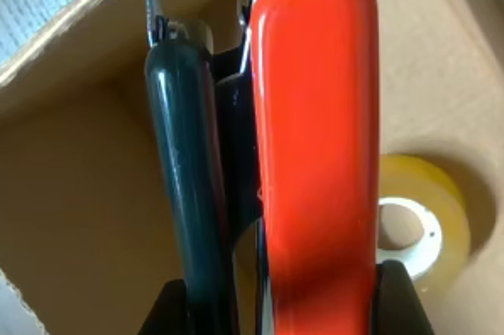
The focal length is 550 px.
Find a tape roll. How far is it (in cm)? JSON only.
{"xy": [420, 188], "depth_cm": 19.9}
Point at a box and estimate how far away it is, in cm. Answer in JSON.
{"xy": [39, 156], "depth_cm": 17.6}
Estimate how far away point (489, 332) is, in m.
0.23
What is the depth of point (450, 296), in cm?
22.4
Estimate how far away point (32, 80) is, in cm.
13.9
